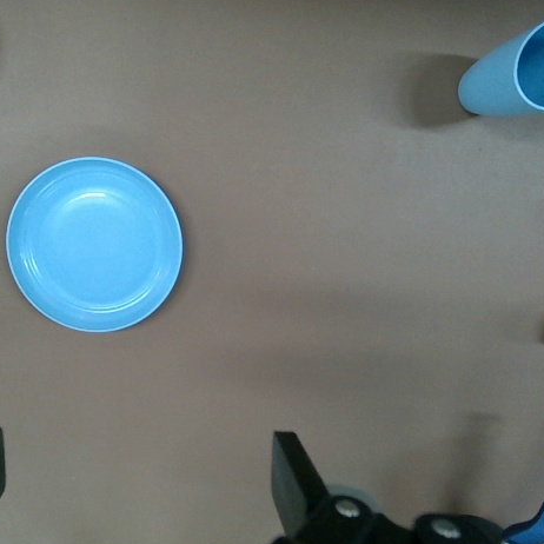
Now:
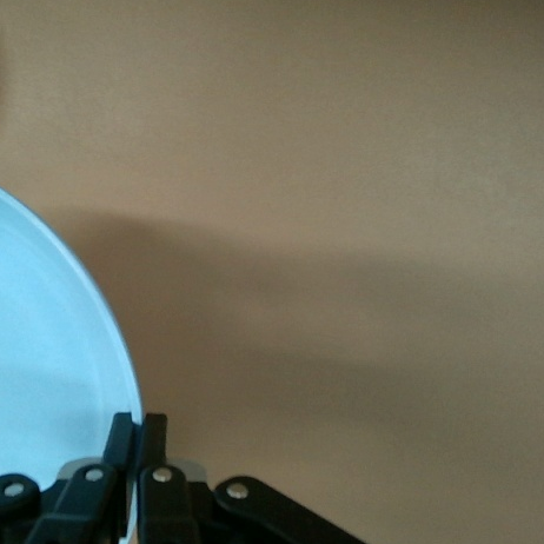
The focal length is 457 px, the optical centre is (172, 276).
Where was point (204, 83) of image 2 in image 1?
[123, 44]
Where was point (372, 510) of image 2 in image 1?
[247, 318]
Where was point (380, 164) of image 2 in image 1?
[232, 91]
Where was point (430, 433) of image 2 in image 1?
[278, 263]
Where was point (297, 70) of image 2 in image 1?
[178, 35]
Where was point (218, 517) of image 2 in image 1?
on the gripper
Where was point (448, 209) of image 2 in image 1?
[274, 117]
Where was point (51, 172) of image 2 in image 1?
[32, 103]
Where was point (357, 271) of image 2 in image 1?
[223, 158]
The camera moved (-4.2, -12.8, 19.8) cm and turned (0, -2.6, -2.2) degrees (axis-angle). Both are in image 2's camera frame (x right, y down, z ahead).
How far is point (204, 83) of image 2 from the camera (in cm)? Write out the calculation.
In image 1: (123, 44)
Lens distortion: small
With the camera's turn undone = (123, 44) rotated by (0, 2.6, 2.2) degrees = (153, 43)
Disparity in x = 153 - 204 = -51 px
Pixels from centre = 153 - 172 = -19 px
Depth = (focal length · move right - pixels from centre · move ahead) / disparity = (457 · (-4.2) - (-19) · 19.8) / (-51) = (-1919.4 - (-376.2)) / (-51) = -1543.2 / (-51) = 30.3 cm
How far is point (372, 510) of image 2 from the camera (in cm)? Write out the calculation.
In image 1: (247, 318)
Lens distortion: small
With the camera's turn undone = (247, 318) rotated by (0, 2.6, 2.2) degrees = (267, 322)
Disparity in y = 322 - 510 = -188 px
Pixels from centre = 322 - 276 = 46 px
Depth = (focal length · move down - pixels from centre · move ahead) / disparity = (457 · (-12.8) - 46 · 19.8) / (-188) = (-5849.6 - 910.8) / (-188) = -6760.4 / (-188) = 36.0 cm
